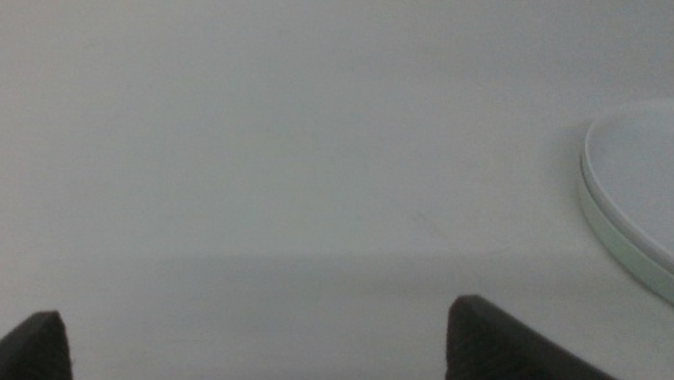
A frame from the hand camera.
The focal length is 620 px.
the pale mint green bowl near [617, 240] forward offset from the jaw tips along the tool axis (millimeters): 174
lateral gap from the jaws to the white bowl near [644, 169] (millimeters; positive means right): 239
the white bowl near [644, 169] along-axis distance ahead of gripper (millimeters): 251
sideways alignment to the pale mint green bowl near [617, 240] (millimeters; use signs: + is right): 180
